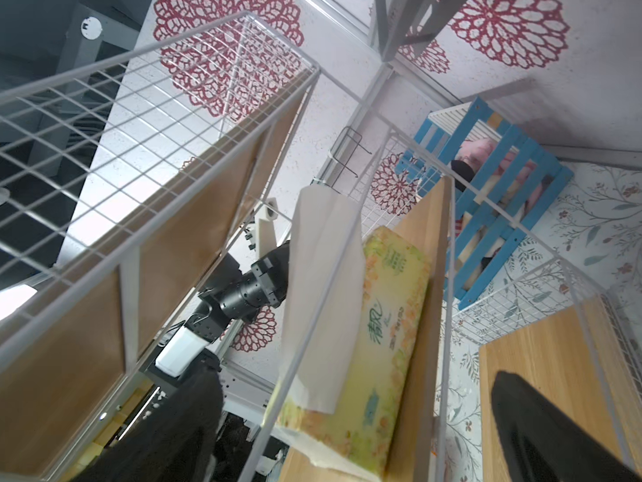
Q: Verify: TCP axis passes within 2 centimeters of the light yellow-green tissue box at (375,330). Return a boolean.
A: False
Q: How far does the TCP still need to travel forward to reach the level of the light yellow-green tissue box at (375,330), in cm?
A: 6.7 centimeters
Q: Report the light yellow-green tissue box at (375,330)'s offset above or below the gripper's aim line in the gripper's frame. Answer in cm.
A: Down: 4.2 centimeters
